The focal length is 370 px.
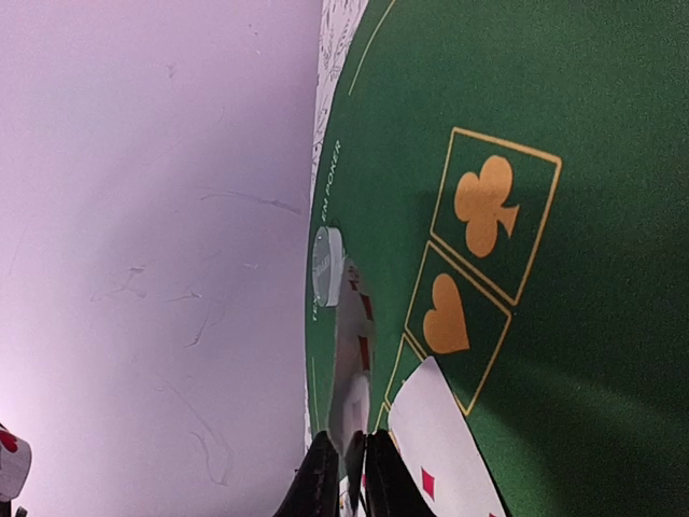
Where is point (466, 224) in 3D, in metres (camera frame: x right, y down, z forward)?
(0.041, -0.011, 0.120)

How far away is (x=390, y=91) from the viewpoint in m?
0.179

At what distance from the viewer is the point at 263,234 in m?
0.430

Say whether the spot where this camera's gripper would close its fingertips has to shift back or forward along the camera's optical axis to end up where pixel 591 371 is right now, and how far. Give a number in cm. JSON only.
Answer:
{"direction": "back", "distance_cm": 2.5}

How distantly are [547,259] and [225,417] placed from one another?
0.462m

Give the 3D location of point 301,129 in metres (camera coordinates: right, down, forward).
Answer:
(-0.054, -0.155, 0.431)

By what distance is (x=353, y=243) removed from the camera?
233mm

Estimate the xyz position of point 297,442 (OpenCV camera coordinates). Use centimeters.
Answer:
(-6.8, 26.1, 46.8)

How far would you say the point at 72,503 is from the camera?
37.4cm

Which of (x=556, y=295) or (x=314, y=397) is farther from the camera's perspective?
(x=314, y=397)

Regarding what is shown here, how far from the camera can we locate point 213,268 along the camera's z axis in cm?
41.7

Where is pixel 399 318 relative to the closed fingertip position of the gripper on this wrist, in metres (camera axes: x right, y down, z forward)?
(0.024, -0.024, 0.074)

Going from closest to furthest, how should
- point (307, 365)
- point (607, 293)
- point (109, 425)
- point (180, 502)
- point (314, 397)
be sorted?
point (607, 293), point (314, 397), point (307, 365), point (109, 425), point (180, 502)

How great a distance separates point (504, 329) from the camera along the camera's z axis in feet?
0.327

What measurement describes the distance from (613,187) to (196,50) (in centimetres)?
46.7

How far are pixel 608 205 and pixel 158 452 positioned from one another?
54.8 cm

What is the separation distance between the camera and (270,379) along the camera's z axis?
1.475ft

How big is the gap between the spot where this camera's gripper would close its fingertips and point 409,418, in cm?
6.1

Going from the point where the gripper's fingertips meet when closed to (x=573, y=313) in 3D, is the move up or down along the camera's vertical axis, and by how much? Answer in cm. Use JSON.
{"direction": "up", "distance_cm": 3.9}

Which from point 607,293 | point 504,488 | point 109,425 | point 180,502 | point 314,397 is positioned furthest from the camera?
point 180,502

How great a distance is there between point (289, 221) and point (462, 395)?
1.152 ft

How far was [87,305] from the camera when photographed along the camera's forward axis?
1.223 feet

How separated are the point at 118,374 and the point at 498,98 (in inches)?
19.20

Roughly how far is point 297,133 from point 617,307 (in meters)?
0.417

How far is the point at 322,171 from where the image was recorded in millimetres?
316

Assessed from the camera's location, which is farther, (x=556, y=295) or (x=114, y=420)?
(x=114, y=420)

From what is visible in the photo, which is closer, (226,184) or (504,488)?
(504,488)
